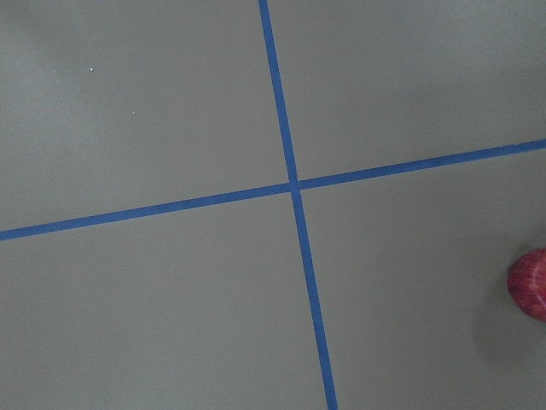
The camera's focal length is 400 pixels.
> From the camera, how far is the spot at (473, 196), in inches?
About 16.1in.
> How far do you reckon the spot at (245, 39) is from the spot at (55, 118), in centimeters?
It comes to 22.7cm.
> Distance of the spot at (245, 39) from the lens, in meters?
0.436m or so.
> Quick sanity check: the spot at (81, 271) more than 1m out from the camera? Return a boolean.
False
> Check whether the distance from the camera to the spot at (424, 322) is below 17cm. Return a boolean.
False
